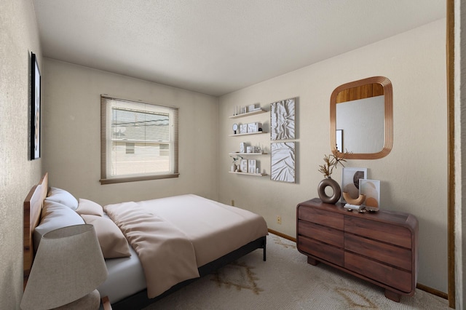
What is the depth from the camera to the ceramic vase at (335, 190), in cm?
253.5
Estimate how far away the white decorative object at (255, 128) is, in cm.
376.6
